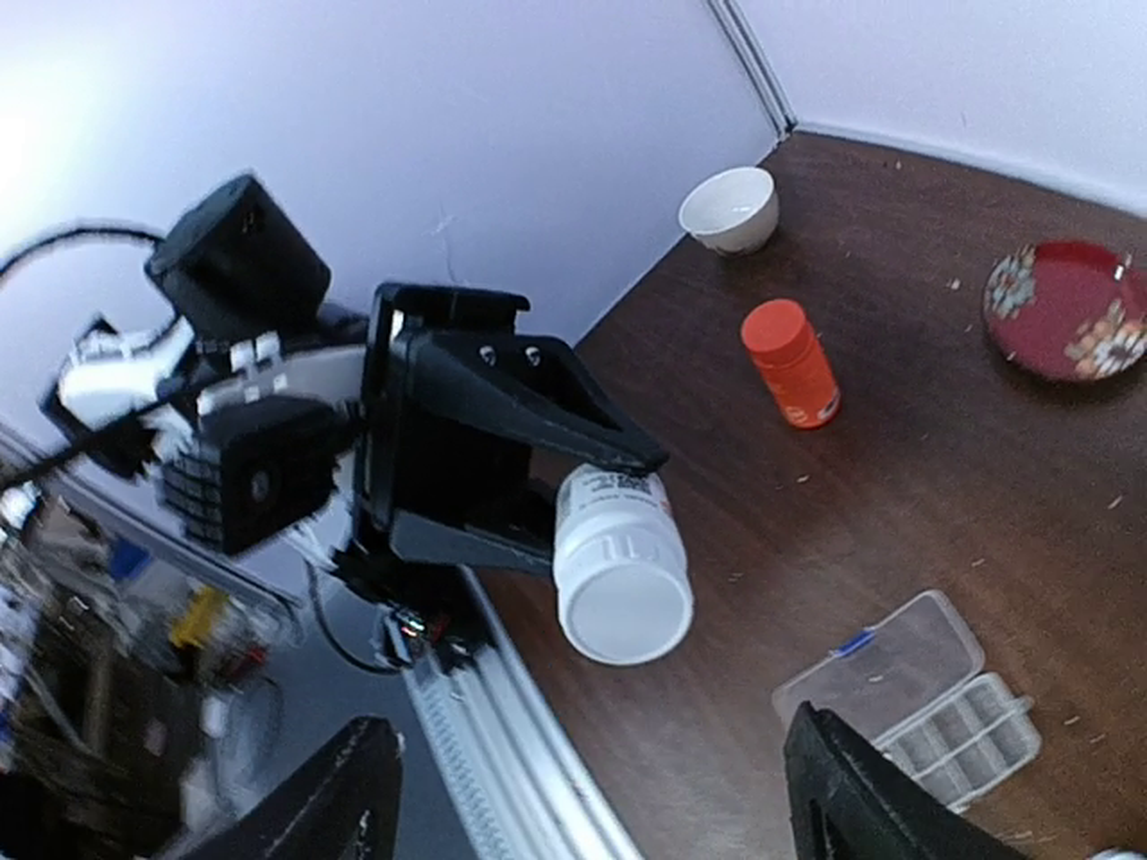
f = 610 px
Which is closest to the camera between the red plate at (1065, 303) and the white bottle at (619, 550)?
the white bottle
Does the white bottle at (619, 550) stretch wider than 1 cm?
yes
